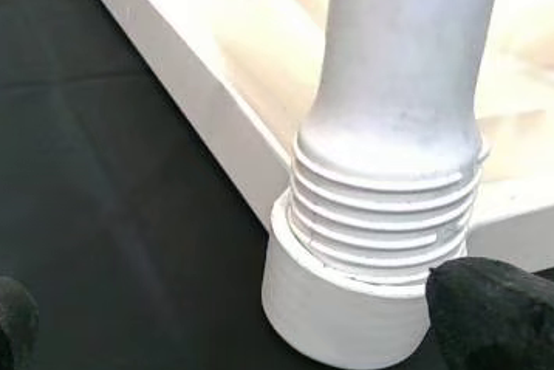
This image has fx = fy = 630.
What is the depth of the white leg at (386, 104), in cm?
14.8
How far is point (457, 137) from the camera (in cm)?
14.9
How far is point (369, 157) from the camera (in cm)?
15.4
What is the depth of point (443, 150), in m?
0.149
